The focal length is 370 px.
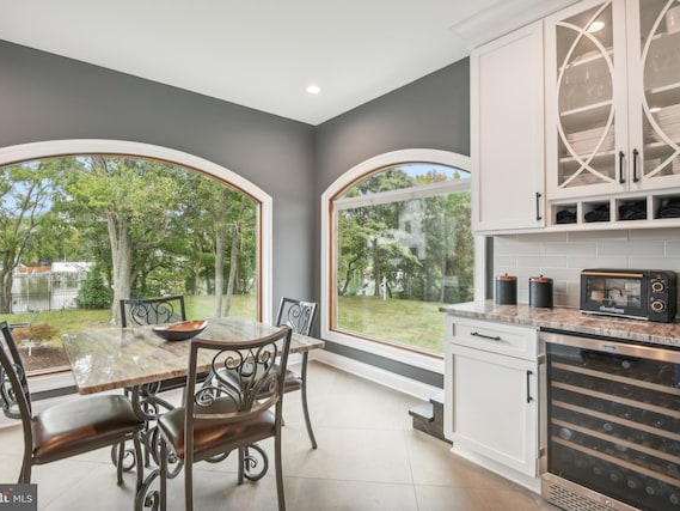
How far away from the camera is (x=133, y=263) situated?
371 cm

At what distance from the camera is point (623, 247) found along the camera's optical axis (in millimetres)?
2284

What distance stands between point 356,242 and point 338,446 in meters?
2.34

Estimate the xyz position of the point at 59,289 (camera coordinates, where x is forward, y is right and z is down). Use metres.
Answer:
(3.30, -2.52, 0.30)

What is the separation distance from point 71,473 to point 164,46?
3068mm

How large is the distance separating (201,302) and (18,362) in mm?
2263

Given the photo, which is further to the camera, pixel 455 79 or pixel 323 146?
pixel 323 146

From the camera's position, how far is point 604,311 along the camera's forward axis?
212cm

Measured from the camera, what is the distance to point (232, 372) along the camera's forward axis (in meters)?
2.42

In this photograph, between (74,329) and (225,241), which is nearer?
(74,329)

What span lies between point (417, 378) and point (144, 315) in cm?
247

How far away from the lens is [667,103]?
1900mm

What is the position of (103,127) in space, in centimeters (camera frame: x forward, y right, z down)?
(326, -209, -113)

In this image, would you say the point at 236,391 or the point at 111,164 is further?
the point at 111,164

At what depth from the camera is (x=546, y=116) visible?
2.28 metres

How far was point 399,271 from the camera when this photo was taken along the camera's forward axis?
3.92 m

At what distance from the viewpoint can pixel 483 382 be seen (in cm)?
228

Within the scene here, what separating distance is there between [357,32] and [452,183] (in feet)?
4.77

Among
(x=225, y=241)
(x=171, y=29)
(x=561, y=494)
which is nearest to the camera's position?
(x=561, y=494)

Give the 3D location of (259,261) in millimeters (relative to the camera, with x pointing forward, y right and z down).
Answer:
(4430, -959, 70)

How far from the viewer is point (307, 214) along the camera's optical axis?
4.68 meters

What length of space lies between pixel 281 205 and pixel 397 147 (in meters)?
1.55

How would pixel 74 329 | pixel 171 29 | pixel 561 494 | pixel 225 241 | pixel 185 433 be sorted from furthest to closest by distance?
pixel 225 241 → pixel 74 329 → pixel 171 29 → pixel 561 494 → pixel 185 433
